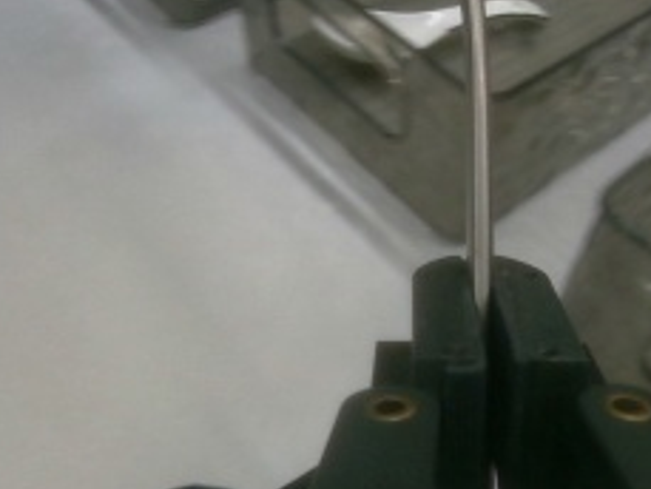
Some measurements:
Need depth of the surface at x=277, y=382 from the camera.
21.3cm.

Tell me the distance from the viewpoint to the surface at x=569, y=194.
26.1cm.

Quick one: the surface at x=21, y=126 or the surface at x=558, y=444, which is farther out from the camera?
The surface at x=21, y=126.

